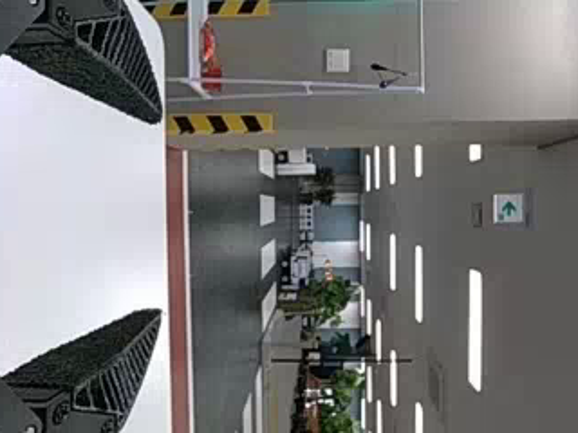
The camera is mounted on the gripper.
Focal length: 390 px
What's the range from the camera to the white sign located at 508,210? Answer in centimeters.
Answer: About 291.6cm.
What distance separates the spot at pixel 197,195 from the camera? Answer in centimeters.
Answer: About 354.4cm.
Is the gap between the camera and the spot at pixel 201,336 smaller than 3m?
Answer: No.
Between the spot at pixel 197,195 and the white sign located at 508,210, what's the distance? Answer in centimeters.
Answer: About 258.8cm.
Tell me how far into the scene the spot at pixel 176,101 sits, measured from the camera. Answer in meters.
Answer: About 2.144m.
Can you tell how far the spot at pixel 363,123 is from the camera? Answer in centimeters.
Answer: About 210.0cm.
